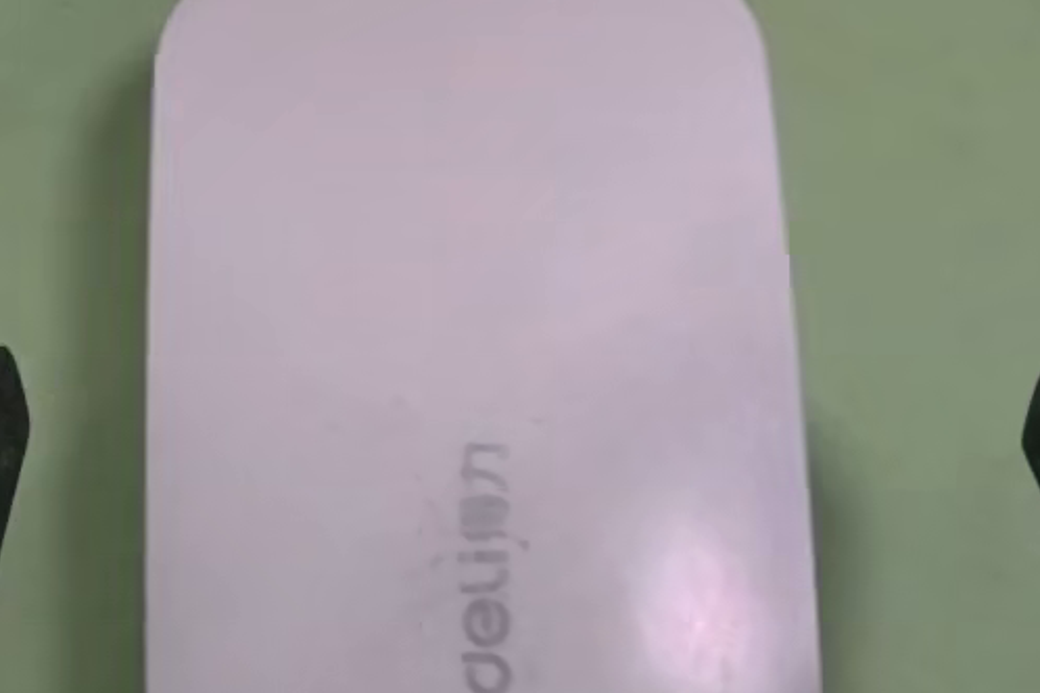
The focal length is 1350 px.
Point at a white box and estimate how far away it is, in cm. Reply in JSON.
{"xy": [483, 312], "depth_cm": 12.5}
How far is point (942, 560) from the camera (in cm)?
15.2
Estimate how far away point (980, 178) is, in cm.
15.9
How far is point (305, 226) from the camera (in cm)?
12.7
